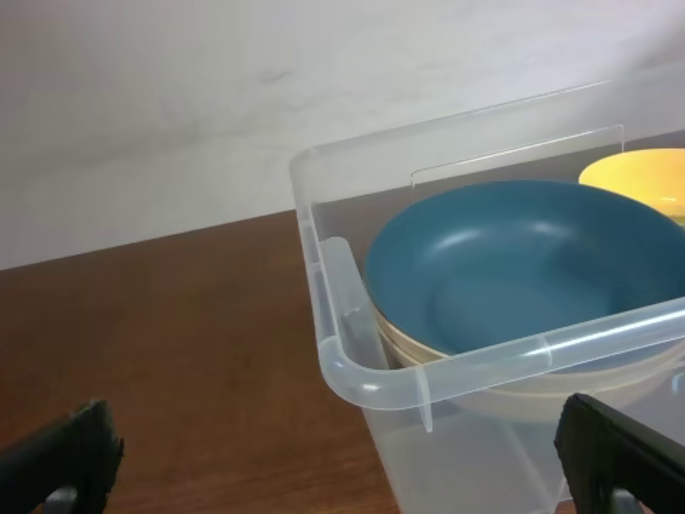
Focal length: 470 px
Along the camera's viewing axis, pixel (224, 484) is 28.5 centimetres out.
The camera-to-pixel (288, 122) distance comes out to 57.9 centimetres.
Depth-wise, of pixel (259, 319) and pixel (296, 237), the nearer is pixel (259, 319).
